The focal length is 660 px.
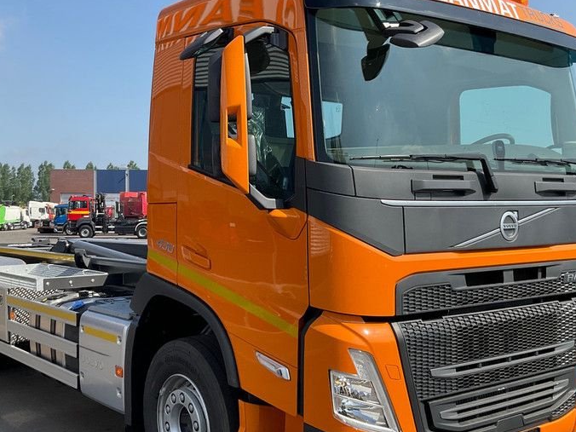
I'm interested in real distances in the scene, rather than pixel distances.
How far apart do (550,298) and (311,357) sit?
4.77 feet

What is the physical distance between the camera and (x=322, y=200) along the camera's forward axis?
9.61ft

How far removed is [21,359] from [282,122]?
3694 millimetres

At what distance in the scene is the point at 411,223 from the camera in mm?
2996

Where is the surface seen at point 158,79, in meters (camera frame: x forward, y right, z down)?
(4.21, -0.83, -0.87)

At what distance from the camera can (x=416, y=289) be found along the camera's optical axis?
300cm

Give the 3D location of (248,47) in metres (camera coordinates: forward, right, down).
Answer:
(3.21, -0.19, -0.82)

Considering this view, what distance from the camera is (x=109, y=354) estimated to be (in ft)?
14.1

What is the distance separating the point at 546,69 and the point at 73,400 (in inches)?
189

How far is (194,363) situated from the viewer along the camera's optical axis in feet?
11.9

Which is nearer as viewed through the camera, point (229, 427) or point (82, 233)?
point (229, 427)

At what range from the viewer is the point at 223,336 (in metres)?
3.42

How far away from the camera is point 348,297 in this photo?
9.40ft

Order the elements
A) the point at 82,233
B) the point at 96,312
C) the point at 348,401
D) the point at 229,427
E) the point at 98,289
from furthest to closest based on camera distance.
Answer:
the point at 82,233 → the point at 98,289 → the point at 96,312 → the point at 229,427 → the point at 348,401

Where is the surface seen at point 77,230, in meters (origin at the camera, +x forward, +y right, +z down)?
(41.72, -13.44, 0.93)

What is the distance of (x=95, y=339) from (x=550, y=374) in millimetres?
2863

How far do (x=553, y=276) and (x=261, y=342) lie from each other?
1583 mm

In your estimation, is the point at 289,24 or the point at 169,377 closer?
the point at 289,24

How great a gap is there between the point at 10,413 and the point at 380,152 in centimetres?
424

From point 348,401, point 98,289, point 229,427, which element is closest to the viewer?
point 348,401

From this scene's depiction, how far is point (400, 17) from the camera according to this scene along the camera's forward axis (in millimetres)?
3188

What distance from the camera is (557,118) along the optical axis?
3.81m
